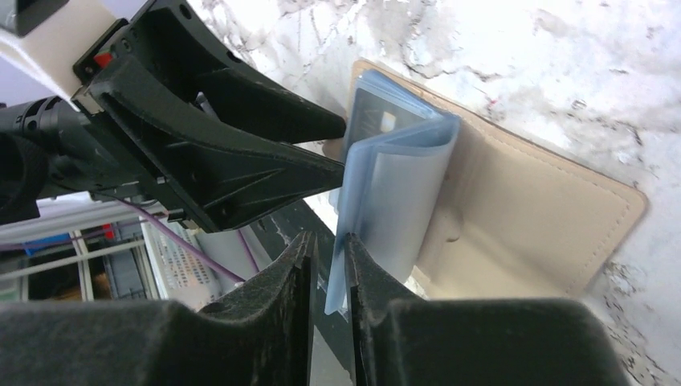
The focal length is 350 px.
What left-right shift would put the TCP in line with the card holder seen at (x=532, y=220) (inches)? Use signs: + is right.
3.3
